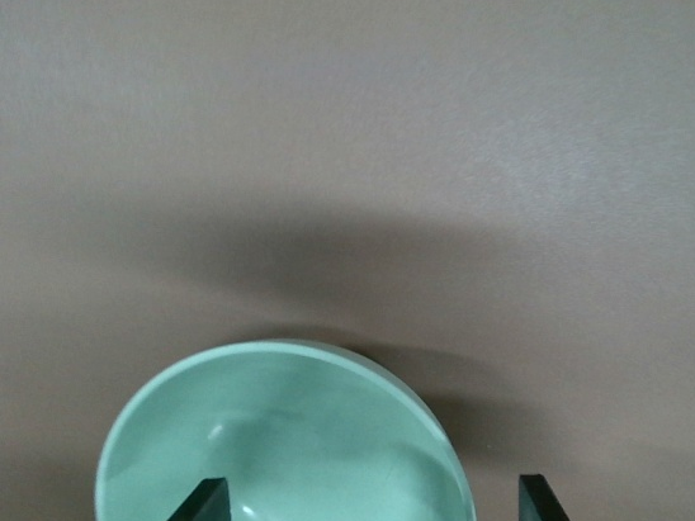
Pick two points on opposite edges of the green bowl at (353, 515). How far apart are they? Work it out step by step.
Real size ~ 13.1 cm
Opposite edges: (98, 474), (463, 474)
Size in the image = 463 - 98 = 365 px
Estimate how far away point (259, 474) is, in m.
0.220
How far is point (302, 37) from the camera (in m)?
0.187
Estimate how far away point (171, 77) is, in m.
0.194
